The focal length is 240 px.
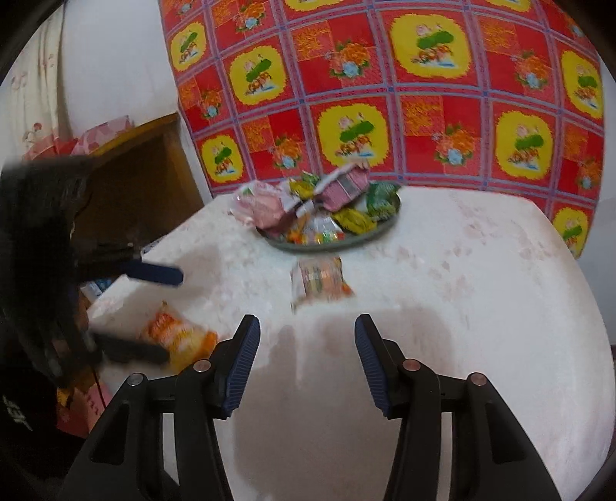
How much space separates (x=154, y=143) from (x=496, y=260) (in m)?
0.671

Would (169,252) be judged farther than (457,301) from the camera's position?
Yes

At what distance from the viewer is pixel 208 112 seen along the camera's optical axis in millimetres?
388

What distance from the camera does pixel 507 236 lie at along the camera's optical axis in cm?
18.4

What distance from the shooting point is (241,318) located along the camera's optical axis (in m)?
0.183

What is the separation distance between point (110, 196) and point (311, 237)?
0.677 m

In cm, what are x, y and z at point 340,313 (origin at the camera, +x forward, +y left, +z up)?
(16.8, -2.3, -4.0)

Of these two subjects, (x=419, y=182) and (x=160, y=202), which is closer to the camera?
(x=419, y=182)

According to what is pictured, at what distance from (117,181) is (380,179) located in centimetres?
71.1

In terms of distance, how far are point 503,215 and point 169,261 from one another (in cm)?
44.7

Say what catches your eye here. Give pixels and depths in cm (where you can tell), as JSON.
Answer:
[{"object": "wooden cabinet", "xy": [135, 185], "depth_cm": 54.9}, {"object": "dark plate", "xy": [381, 231]}, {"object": "small clear packet", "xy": [320, 279]}]

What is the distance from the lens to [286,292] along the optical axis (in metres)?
0.195

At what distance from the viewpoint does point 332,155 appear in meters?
0.368

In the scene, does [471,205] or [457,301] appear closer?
[457,301]

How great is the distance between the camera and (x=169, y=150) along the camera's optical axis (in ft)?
1.474

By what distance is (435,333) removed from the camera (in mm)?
135

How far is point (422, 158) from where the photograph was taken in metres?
0.308

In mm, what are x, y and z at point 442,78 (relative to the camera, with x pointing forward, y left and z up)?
(215, -185, 249)
